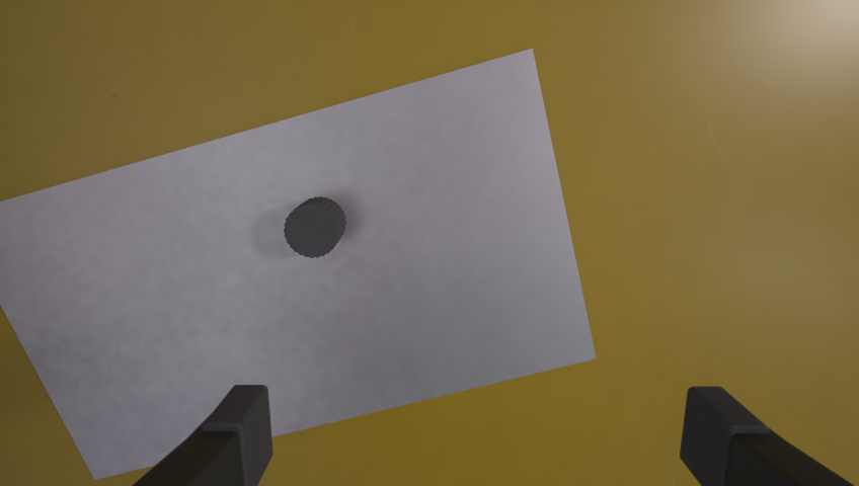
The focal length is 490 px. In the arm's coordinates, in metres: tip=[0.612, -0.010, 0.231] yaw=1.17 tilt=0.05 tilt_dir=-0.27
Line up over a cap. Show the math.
Cap: at (315, 227)
Spot straight below the gripper: (444, 212)
Gap right in the picture ≈ -0.083 m
Gap up in the picture ≈ -0.004 m
Picture right, in the arm's axes = (cos(yaw), sin(yaw)) = (cos(1.17), sin(1.17)) = (0.390, 0.921)
Picture up, in the arm's axes = (-sin(yaw), cos(yaw)) = (-0.921, 0.390)
Move = gap right × picture right + gap up × picture up = -0.083 × (0.390, 0.921) + (-0.004) × (-0.921, 0.390) = (-0.029, -0.078) m
New position = tip + move = (0.612, -0.010) + (-0.029, -0.078) = (0.583, -0.088) m
Distance to move = √((-0.029)² + (-0.078)²) = 0.083 m
Lined up before moving (within 0.02 m)? 0.083 ≥ 0.02, so no
